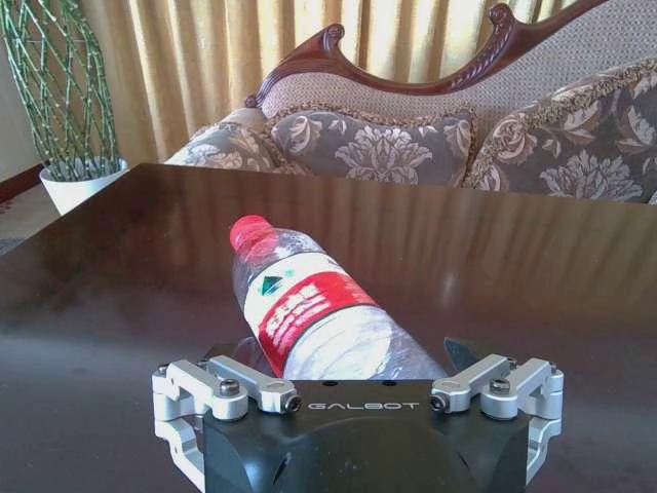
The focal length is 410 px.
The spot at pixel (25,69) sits 142 cm from the camera.
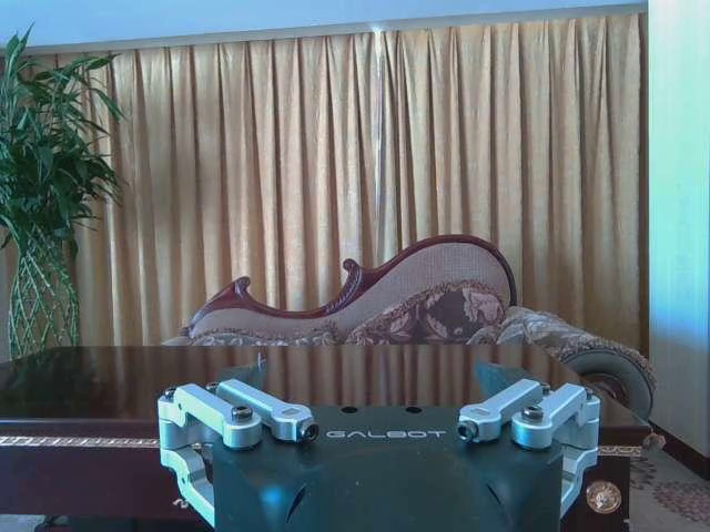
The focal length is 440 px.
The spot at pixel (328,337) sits 200 cm from the camera.
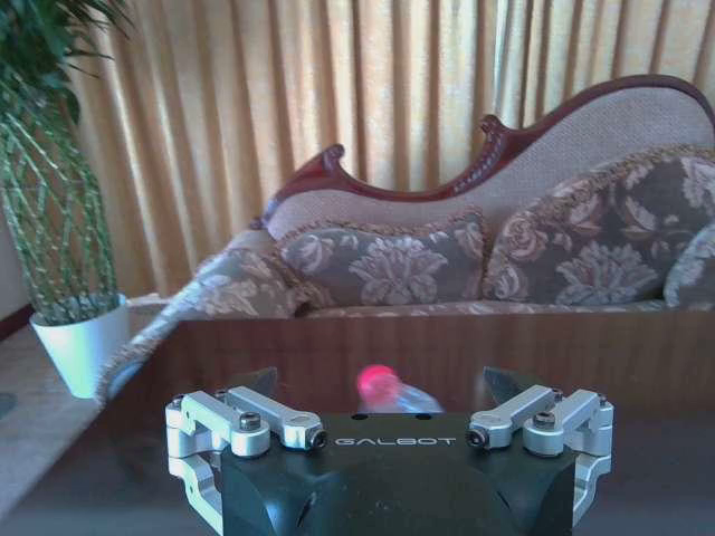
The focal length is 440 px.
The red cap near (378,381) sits 36 cm from the camera.
